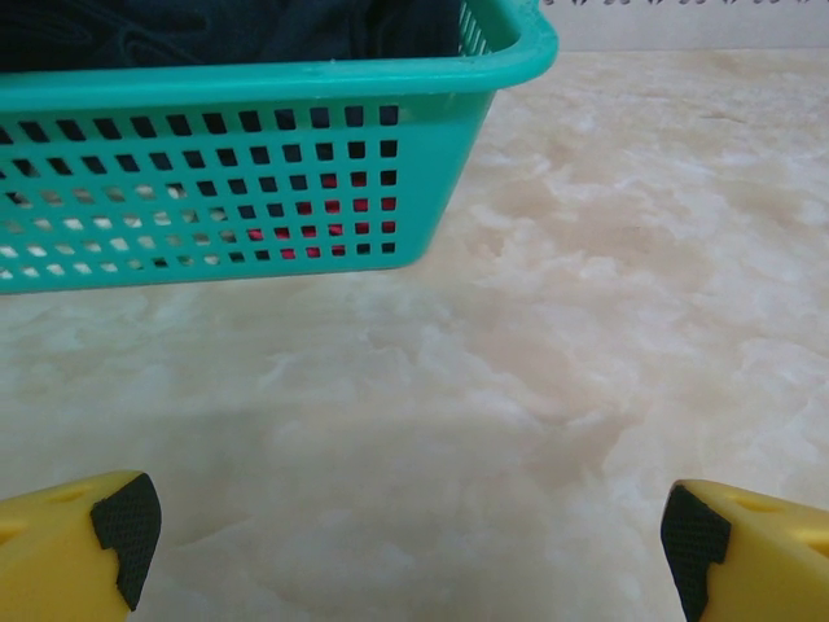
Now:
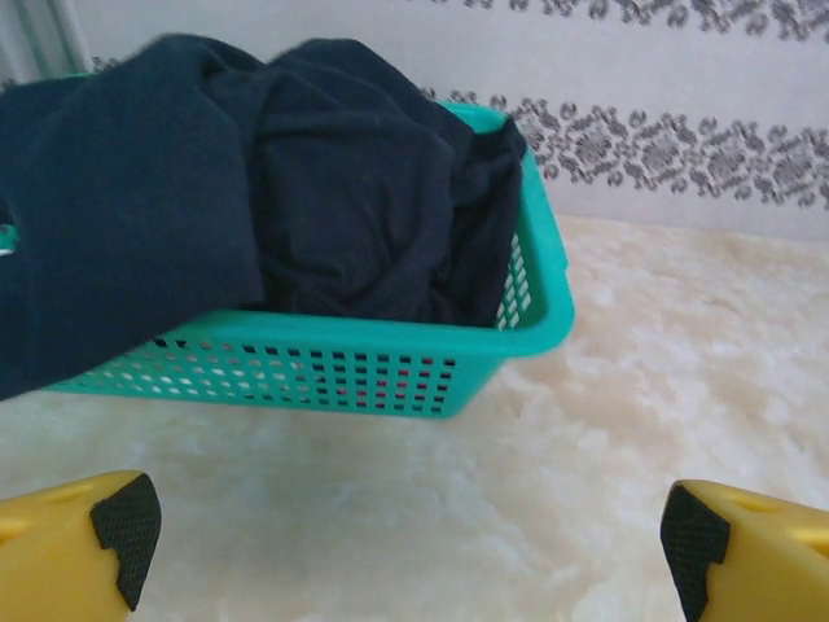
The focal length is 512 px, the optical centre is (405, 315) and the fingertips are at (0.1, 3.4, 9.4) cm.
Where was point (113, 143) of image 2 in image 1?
out of view
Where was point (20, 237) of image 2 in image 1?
out of view
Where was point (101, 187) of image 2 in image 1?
out of view
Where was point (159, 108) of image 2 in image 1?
out of view
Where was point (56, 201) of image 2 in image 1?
out of view
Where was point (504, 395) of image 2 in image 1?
[477, 234]
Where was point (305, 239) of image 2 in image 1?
out of view
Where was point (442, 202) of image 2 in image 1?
out of view
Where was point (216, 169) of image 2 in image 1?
out of view
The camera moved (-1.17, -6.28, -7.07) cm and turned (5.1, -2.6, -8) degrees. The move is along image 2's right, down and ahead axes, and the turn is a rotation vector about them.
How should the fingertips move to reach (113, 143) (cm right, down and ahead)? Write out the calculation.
In image 1: out of view, so can't triangulate
Depth: about 18.3 cm
Right of the camera: about -10.6 cm
Down from the camera: about -6.2 cm
From the fingertips = (right, down, depth) - fingertips = (-10.6, -6.2, 18.3) - (0.1, 3.4, 9.4) = (-10.7, -9.6, 8.9) cm
Between the fingers? no
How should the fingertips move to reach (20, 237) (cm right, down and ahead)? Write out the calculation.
In image 1: out of view, so can't triangulate
Depth: about 17.2 cm
Right of the camera: about -13.2 cm
Down from the camera: about -2.6 cm
From the fingertips = (right, down, depth) - fingertips = (-13.2, -2.6, 17.2) - (0.1, 3.4, 9.4) = (-13.3, -6.0, 7.8) cm
Between the fingers? no
